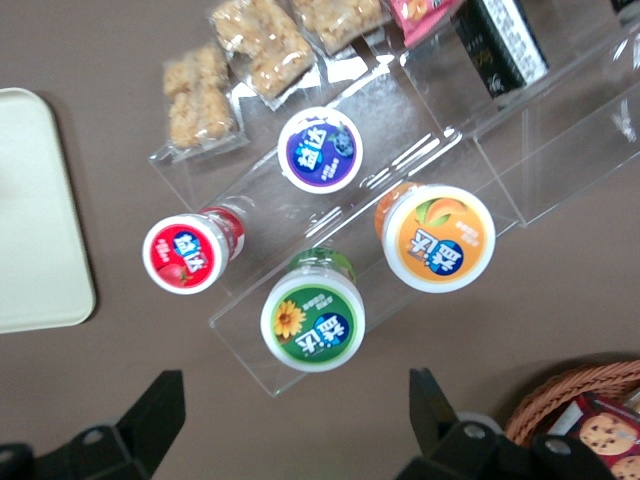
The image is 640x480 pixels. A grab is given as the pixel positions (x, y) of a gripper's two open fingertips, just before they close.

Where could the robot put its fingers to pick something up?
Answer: [[172, 202], [223, 290]]

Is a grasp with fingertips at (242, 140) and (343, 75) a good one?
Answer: No

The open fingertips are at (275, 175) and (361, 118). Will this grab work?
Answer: Yes

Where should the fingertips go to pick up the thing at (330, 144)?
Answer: [[284, 190], [360, 114]]

